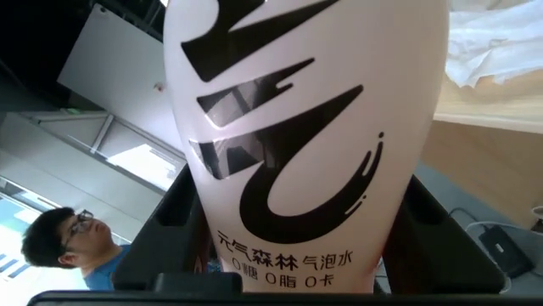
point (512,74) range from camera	10.5 inches
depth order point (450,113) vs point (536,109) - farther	Point (450,113)
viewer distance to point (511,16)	11.6 inches
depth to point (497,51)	11.6 inches
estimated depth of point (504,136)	38.4 inches
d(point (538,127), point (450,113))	4.5 inches
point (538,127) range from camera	9.9 inches
